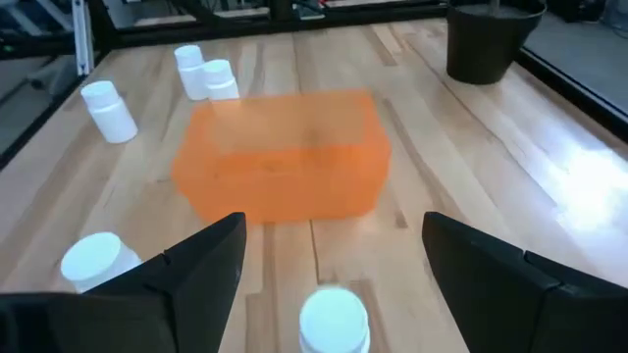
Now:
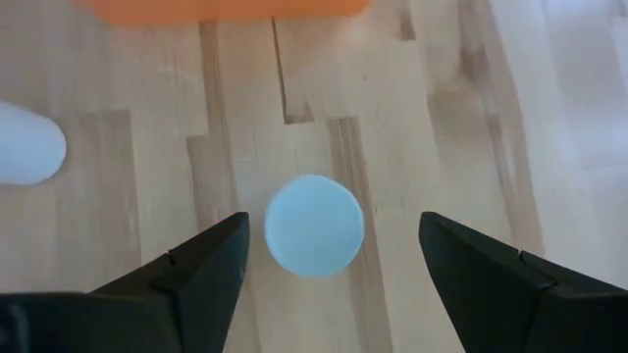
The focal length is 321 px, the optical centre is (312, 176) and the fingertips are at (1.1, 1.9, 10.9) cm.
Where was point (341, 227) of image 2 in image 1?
[349, 318]
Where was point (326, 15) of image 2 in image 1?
[346, 216]
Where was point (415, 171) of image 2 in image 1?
[424, 319]
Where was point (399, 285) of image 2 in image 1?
out of view
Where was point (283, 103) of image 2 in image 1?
[316, 271]
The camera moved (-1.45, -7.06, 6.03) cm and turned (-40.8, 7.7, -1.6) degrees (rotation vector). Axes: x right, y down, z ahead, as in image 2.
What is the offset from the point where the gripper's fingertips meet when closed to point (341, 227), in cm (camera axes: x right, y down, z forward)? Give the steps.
Same point in image 1: (349, 318)
Lens distortion: small
Corrected for the turn = (349, 318) rotated by (40.8, -7.7, 1.6) degrees = (303, 78)
Disparity in y = 78 - 227 = -149 px
Pixels from centre = 78 - 176 = -98 px
Depth = (focal length × move down - pixels from centre × move ahead) / disparity = (321 × (-7.06) - (-98) × 6.03) / (-149) = (-2266.26 - (-590.94)) / (-149) = -1675.32 / (-149) = 11.2 cm
Right of the camera = (x - centre x) × depth / focal length = (341 - 312) × 11.2 / 321 = 1.0 cm
Down from the camera = (y - centre y) × depth / focal length = (227 - 176) × 11.2 / 321 = 1.8 cm
Offset = (right, down, depth) - fingertips = (1.0, 1.8, 11.2) - (1.1, 1.9, 10.9) = (-0.1, -0.1, 0.3) cm
Between the fingers? yes
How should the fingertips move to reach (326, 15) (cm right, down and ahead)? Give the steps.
Same point in image 1: (346, 216)
Lens distortion: small
Corrected for the turn = (346, 216) rotated by (40.8, -7.7, 1.6) degrees = (305, -37)
Disparity in y = -37 - 15 = -52 px
Pixels from centre = -37 - 176 = -213 px
Depth = (focal length × move down - pixels from centre × move ahead) / disparity = (321 × (-7.06) - (-213) × 6.03) / (-52) = (-2266.26 - (-1284.39)) / (-52) = -981.87 / (-52) = 18.9 cm
Right of the camera = (x - centre x) × depth / focal length = (326 - 312) × 18.9 / 321 = 0.8 cm
Down from the camera = (y - centre y) × depth / focal length = (15 - 176) × 18.9 / 321 = -9.5 cm
Offset = (right, down, depth) - fingertips = (0.8, -9.5, 18.9) - (1.1, 1.9, 10.9) = (-0.3, -11.4, 8.0) cm
Between the fingers? no
